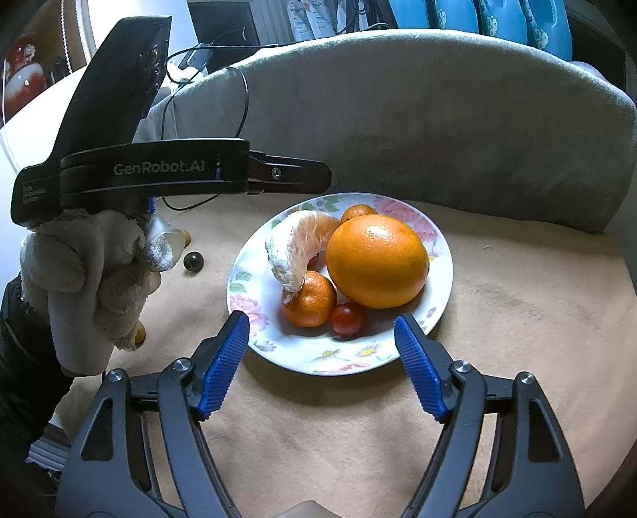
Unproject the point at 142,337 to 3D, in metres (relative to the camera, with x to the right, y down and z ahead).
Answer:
(-0.187, 0.085, 0.205)

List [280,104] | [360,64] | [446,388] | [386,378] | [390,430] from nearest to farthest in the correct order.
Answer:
[446,388] < [390,430] < [386,378] < [360,64] < [280,104]

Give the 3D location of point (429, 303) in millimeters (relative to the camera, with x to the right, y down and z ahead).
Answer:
(73, 29, 150)

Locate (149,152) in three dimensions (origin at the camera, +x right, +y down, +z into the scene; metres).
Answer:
(-0.057, -0.035, 0.063)

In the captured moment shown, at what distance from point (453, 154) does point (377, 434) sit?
9.54 inches

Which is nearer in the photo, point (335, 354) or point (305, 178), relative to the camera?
point (305, 178)

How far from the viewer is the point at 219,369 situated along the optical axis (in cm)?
7.9

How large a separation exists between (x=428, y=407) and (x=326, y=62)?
0.861ft

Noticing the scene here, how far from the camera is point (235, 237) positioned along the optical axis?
0.288 meters

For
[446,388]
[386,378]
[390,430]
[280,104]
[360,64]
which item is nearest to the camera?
[446,388]

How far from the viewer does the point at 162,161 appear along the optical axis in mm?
67

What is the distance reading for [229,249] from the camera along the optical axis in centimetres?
27.4

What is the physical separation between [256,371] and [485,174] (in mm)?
274

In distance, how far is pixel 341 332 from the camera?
0.164 m

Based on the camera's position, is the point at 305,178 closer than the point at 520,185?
Yes

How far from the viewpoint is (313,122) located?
0.777 feet

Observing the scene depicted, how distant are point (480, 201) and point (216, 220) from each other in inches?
13.24

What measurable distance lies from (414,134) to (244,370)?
0.255 metres

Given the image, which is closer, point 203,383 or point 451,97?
point 203,383

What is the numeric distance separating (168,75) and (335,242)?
402 mm

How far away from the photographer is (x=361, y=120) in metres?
0.215

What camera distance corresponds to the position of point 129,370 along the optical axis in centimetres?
18.1

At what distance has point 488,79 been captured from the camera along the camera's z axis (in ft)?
0.422
